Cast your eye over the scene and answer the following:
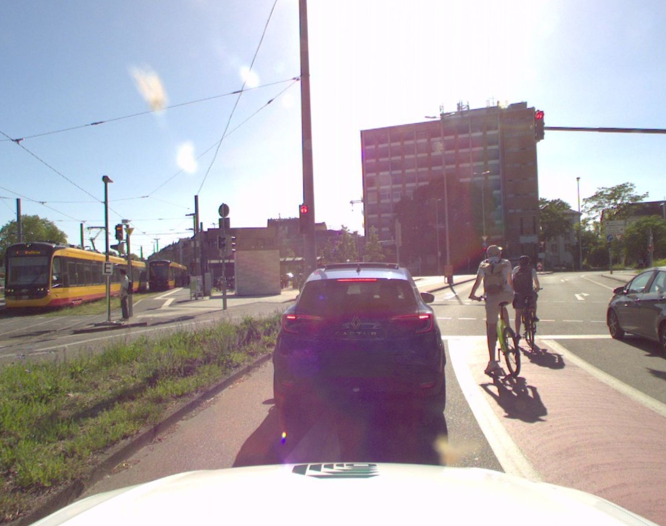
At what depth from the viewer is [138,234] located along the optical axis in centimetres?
1965

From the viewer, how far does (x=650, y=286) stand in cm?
917

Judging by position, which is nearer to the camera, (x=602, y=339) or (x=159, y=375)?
(x=159, y=375)

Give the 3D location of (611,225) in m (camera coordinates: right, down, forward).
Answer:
(26.97, -3.65, 50.70)

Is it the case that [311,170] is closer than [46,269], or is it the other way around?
[311,170]

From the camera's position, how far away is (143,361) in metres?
7.64

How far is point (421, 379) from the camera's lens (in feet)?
16.5

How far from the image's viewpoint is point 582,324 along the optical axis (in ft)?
42.3

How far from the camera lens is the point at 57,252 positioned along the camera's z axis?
25.4 m

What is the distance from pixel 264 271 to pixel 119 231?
45.2ft

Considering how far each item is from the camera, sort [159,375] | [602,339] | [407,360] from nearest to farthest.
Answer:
[407,360]
[159,375]
[602,339]

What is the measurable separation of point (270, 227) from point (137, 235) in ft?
168

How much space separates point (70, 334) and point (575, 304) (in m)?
16.7

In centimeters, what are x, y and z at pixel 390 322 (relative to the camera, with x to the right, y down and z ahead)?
(55, 58, 505)

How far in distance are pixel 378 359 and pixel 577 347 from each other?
5.98 m

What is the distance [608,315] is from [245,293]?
24.1 m

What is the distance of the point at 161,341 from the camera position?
9236 mm

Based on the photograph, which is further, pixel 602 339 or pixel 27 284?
pixel 27 284

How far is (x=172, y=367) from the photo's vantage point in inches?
263

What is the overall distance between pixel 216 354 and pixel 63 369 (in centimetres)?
219

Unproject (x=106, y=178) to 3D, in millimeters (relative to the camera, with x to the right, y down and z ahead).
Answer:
(-7194, -2641, 16266)

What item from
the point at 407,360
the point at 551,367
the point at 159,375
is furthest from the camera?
the point at 551,367

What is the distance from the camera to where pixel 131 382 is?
249 inches
